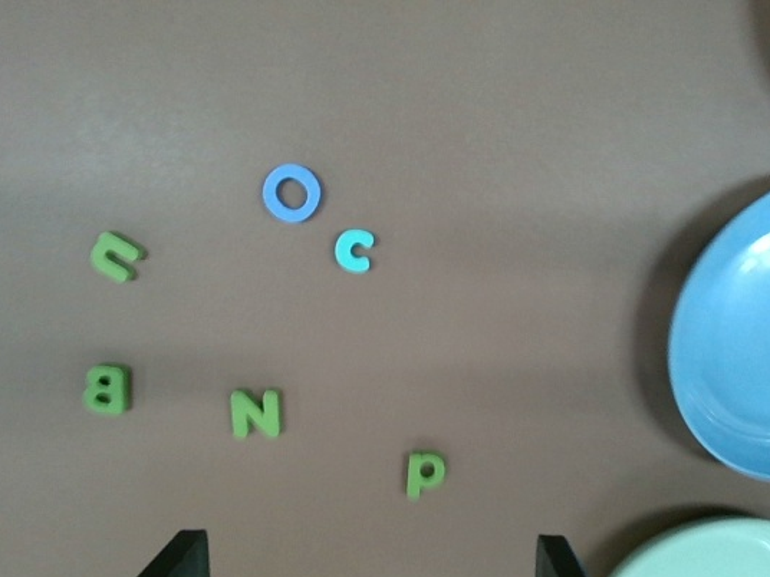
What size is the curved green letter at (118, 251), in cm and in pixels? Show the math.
Real size ≈ 2.5 cm
Edges: (106, 275), (126, 239)
Size in pixels = √((126 - 106)² + (275 - 239)²) = 41 px
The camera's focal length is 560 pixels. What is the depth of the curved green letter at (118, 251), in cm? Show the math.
Depth = focal length × real size / size in pixels = 560 × 2.5 / 41 = 34.1 cm
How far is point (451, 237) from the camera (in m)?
0.343
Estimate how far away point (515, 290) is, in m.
0.353
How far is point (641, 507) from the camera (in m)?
0.400
